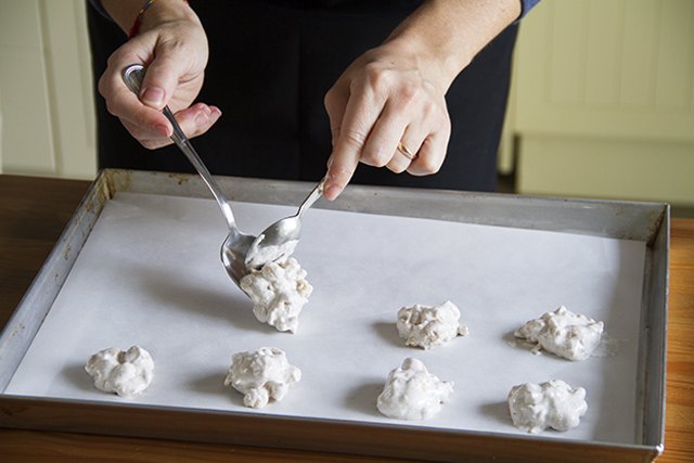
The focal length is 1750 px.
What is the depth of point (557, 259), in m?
1.214
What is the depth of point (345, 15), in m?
1.342
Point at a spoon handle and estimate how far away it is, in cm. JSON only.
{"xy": [183, 144], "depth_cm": 118.3}
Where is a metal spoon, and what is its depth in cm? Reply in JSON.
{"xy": [179, 138], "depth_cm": 118.5}
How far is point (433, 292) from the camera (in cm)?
118.5
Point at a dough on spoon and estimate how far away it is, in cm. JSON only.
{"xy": [278, 293], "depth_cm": 115.0}
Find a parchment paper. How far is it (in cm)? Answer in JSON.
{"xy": [344, 314], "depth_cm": 116.2}
